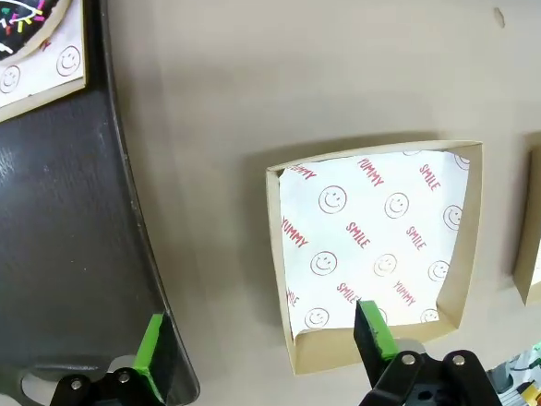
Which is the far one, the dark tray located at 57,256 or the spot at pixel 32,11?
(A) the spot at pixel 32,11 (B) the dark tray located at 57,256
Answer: B
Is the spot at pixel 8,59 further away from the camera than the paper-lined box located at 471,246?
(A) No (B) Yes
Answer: A
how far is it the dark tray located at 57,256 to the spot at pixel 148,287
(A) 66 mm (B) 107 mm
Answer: A
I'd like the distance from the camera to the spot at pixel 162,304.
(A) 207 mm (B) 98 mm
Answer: A
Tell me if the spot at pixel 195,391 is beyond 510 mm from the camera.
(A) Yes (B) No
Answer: B
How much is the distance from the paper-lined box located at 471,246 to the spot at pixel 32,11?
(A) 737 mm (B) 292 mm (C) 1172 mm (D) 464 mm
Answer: B
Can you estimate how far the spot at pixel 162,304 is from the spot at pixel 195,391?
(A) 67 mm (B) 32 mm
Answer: A
